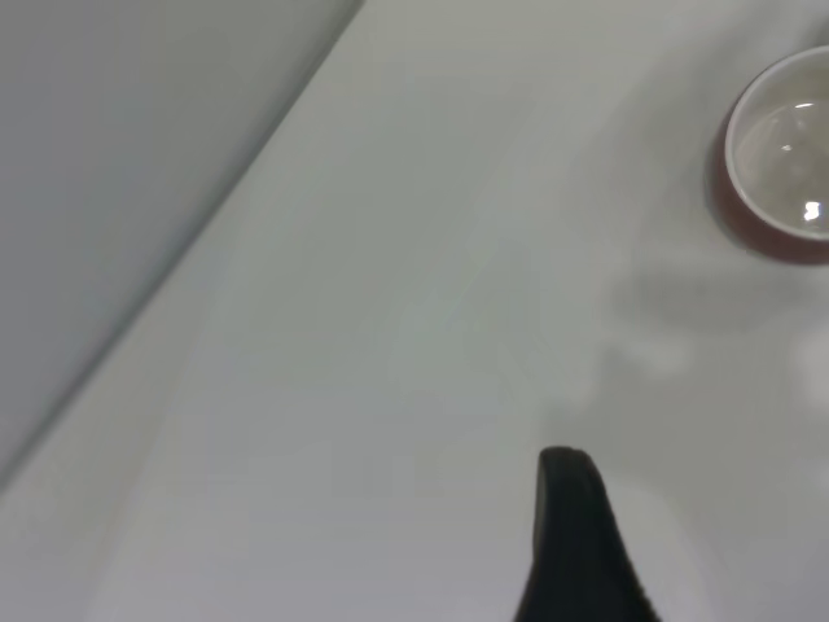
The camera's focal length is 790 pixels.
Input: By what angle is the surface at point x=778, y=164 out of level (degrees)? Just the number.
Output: 2
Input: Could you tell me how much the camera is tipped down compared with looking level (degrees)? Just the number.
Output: 69
